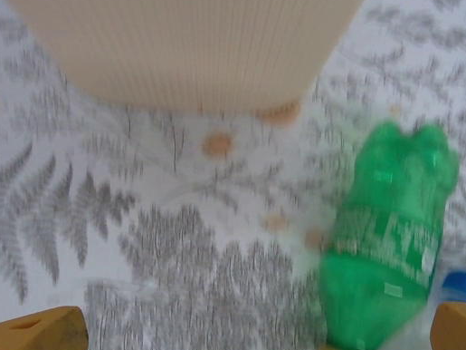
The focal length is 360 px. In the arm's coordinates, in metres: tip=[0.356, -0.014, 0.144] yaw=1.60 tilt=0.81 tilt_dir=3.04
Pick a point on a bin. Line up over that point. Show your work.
Bin: pixel (193, 35)
Going straight down, the gripper lands at: (231, 323)
Gap right in the image ≈ -0.024 m
Gap up in the image ≈ 0.132 m
Image right, in the arm's axes = (cos(yaw), sin(yaw)) = (cos(1.60), sin(1.60)) = (-0.029, 1.000)
Image up, in the arm's axes = (-sin(yaw), cos(yaw)) = (-1.000, -0.029)
Move = gap right × image right + gap up × image up = -0.024 × (-0.029, 1.000) + 0.132 × (-1.000, -0.029) = (-0.131, -0.028) m
Target = tip + move = (0.356, -0.014) + (-0.131, -0.028) = (0.225, -0.042) m
Distance to move = √((-0.131)² + (-0.028)²) = 0.134 m
Lined up before moving (within 0.02 m)? 0.134 ≥ 0.02, so no
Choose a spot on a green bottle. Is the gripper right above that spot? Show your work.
Green bottle: pixel (386, 245)
Going straight down, the gripper lands at: (231, 323)
Gap right in the image ≈ 0.077 m
Gap up in the image ≈ 0.036 m
Image right, in the arm's axes = (cos(yaw), sin(yaw)) = (cos(1.60), sin(1.60)) = (-0.029, 1.000)
Image up, in the arm's axes = (-sin(yaw), cos(yaw)) = (-1.000, -0.029)
Move = gap right × image right + gap up × image up = 0.077 × (-0.029, 1.000) + 0.036 × (-1.000, -0.029) = (-0.038, 0.076) m
Target = tip + move = (0.356, -0.014) + (-0.038, 0.076) = (0.318, 0.062) m
Distance to move = √((-0.038)² + 0.076²) = 0.085 m
Lined up (within 0.02 m)? 0.085 ≥ 0.02, so no
